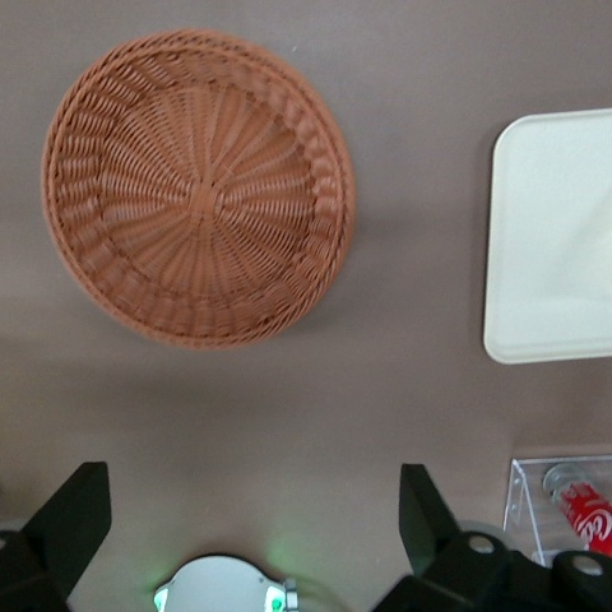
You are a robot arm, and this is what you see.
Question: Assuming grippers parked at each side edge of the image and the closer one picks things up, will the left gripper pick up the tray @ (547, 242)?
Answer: no

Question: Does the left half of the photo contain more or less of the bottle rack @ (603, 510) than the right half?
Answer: less

